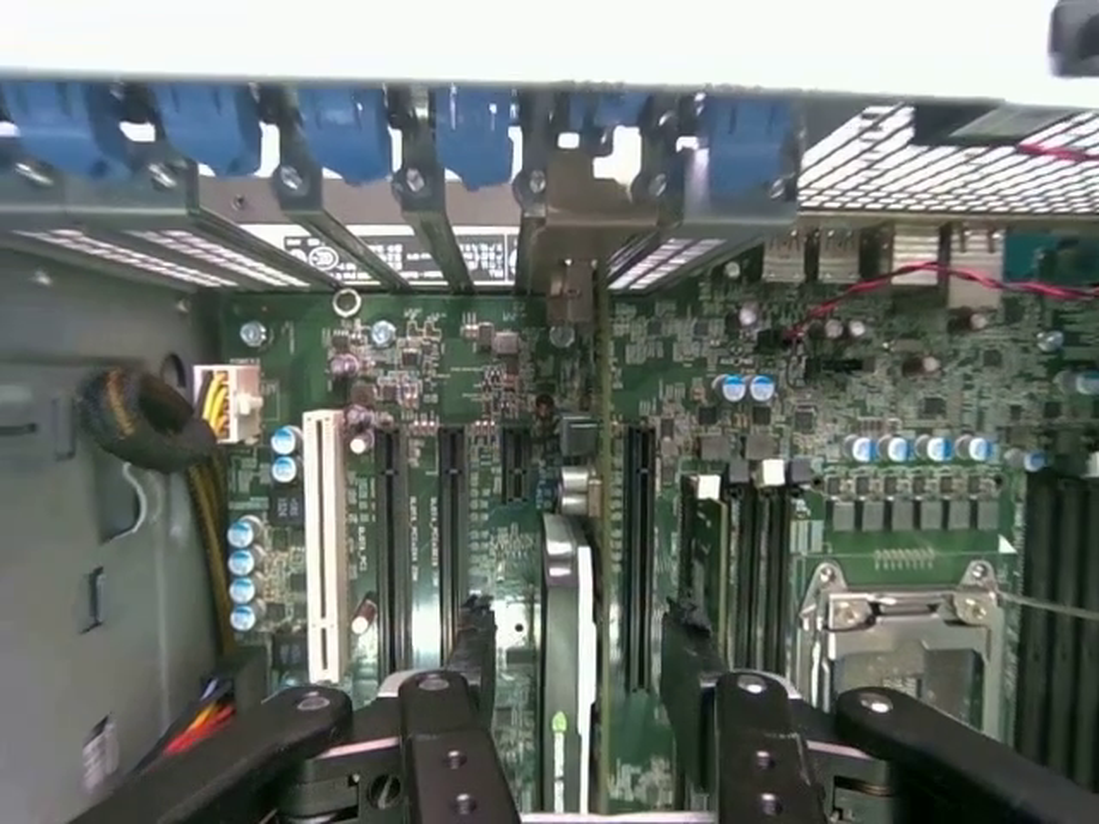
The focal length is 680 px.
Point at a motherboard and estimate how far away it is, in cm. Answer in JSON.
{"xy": [802, 455], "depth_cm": 23.1}
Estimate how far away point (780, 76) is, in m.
0.07
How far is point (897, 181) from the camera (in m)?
0.16
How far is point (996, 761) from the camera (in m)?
0.08
